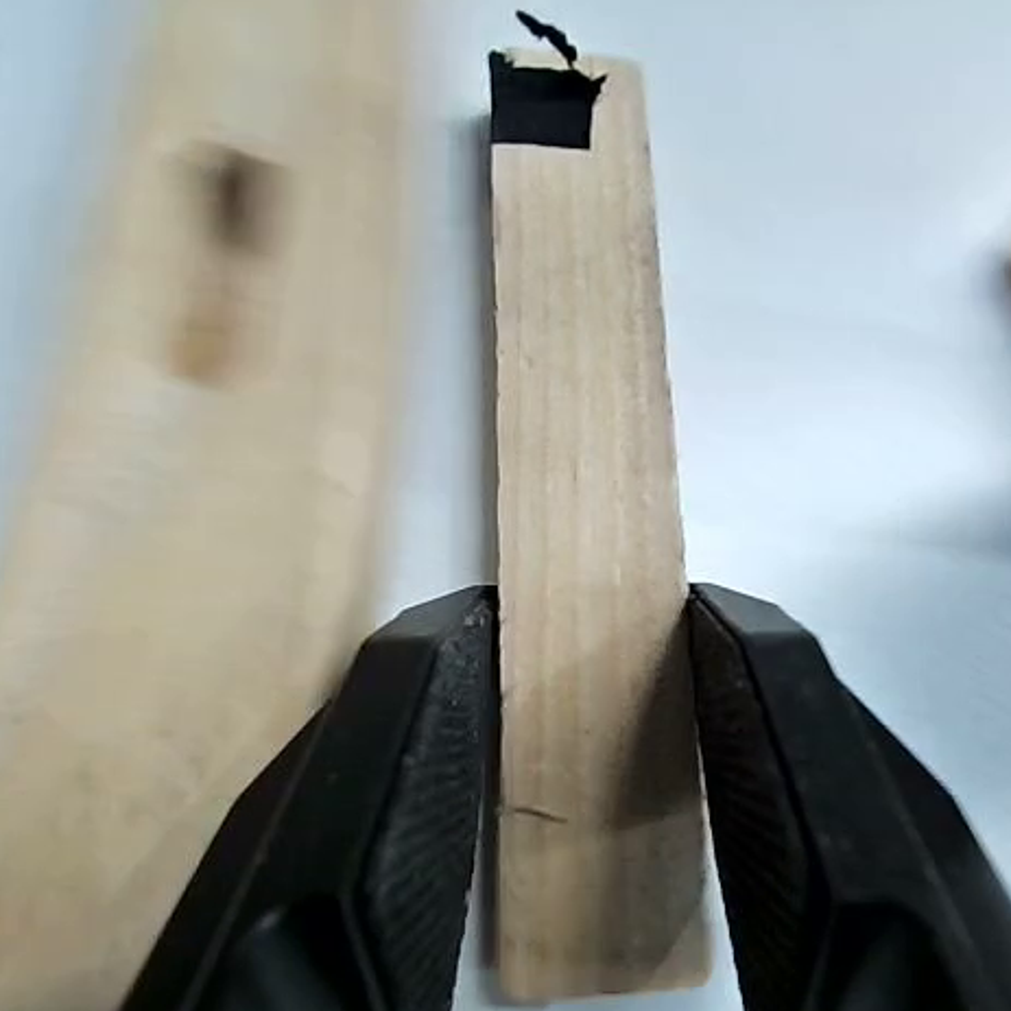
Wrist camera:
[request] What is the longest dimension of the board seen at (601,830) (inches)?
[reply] about 5.1in
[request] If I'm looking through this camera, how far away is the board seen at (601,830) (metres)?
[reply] about 0.084m
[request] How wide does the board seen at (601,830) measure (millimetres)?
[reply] about 27mm
